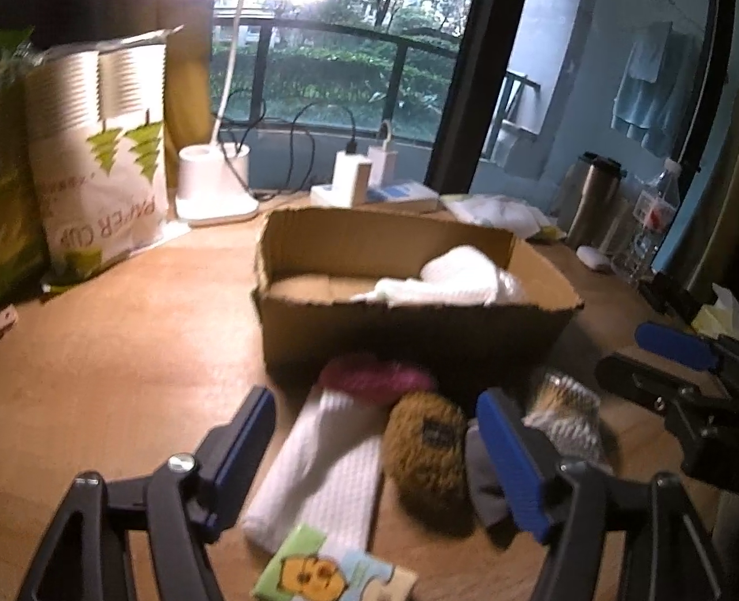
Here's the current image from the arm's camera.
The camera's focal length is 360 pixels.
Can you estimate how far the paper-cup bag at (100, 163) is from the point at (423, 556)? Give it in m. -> 0.369 m
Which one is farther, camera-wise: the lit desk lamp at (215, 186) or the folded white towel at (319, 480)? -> The lit desk lamp
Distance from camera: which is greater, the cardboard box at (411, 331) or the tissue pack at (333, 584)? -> The cardboard box
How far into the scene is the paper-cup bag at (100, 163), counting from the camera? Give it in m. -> 0.218 m
